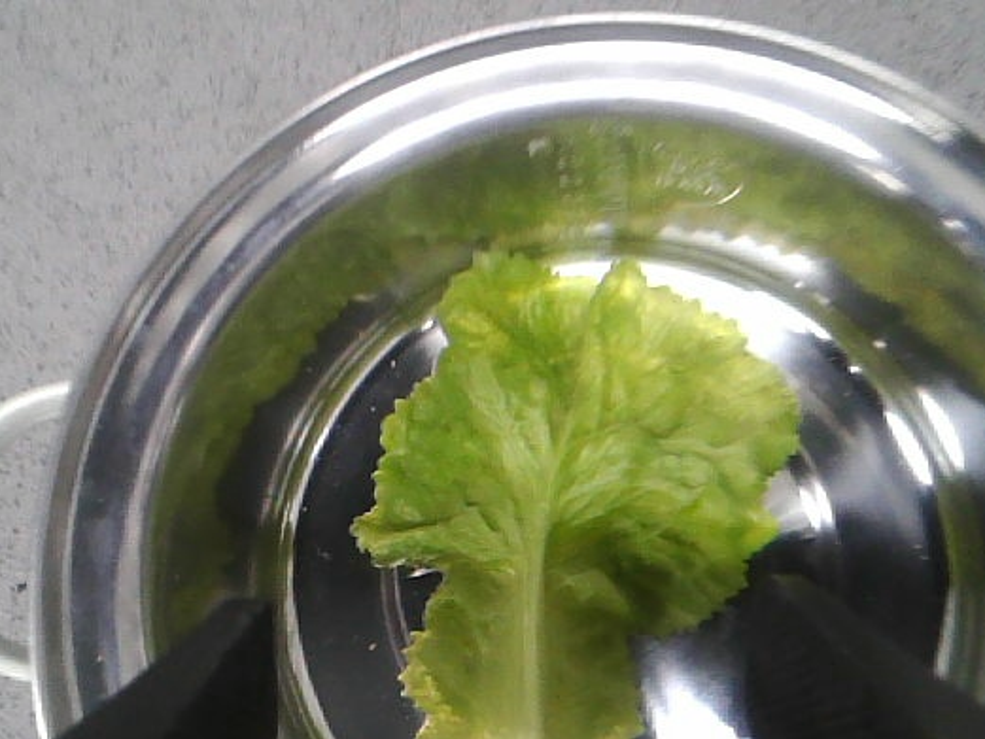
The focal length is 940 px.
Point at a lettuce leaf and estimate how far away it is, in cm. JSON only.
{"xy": [587, 452], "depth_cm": 25.7}
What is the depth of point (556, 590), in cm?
25.0
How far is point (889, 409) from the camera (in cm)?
25.7
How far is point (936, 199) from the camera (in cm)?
21.4
